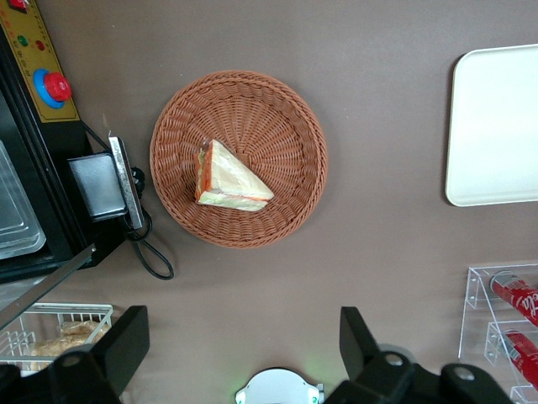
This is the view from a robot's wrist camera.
**To reach the sandwich in this image, which way should the basket at (245, 109) go vertically?**
down

**is the robot hand on the right or left of the sandwich in this shot?**
right

**Would the fingertips overshoot the level of the basket at (245, 109) were the gripper moved 19 cm forward along its axis?**
no

**From the camera's view, does the gripper sit left or right of the basket at (245, 109)?**
right

